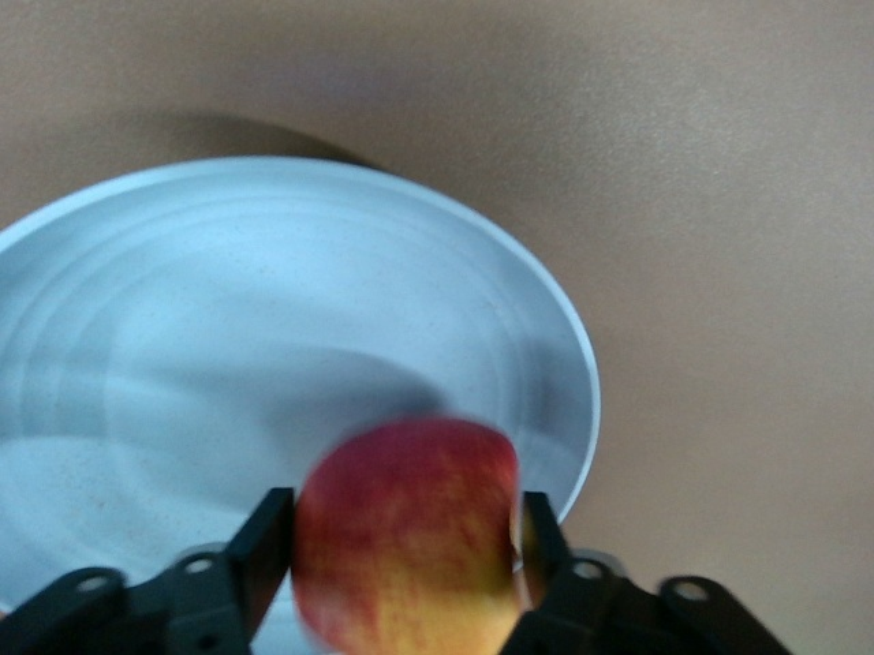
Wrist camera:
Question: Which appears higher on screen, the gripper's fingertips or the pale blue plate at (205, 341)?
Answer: the pale blue plate at (205, 341)

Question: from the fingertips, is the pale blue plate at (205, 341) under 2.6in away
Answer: no

